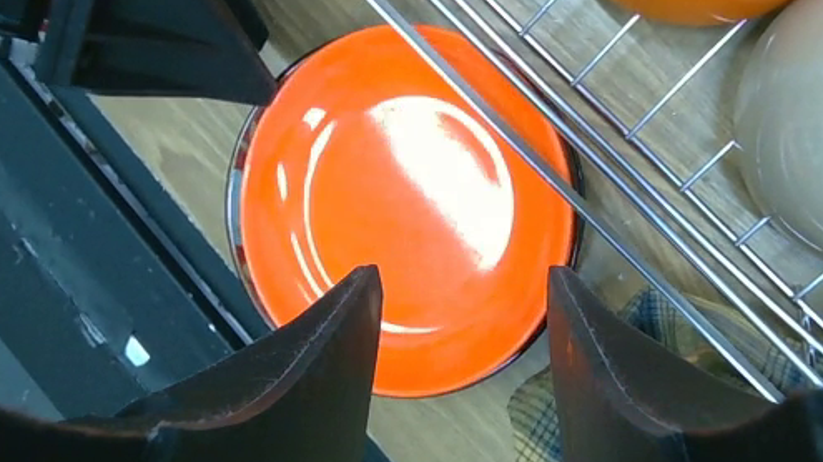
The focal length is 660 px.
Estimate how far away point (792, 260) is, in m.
0.271
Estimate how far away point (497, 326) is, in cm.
27.3
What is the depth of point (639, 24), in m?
0.276
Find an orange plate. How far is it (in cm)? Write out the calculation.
Pixel: (368, 165)
Edges: (267, 108), (512, 357)
Size in pixels = sqrt((512 - 267)**2 + (357 - 108)**2) = 349 px
Physical size ~ 14.8 cm
Distance from the camera = focal length * physical size / size in pixels = 660 * 14.8 / 349 = 28.0 cm
